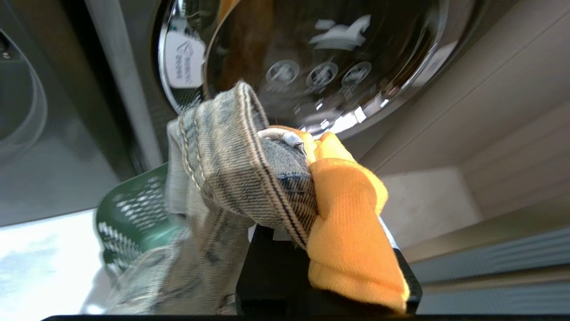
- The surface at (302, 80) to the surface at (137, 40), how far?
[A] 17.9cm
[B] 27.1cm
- [B] 27.1cm
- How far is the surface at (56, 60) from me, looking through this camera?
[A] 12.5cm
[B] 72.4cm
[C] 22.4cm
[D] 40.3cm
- [D] 40.3cm
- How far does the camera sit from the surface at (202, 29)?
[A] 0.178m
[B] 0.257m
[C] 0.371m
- [C] 0.371m
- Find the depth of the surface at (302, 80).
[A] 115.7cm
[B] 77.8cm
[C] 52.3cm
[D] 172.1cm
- [C] 52.3cm
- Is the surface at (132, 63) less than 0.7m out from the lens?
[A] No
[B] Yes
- [B] Yes
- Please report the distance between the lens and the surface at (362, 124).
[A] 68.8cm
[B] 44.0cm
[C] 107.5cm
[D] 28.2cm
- [A] 68.8cm
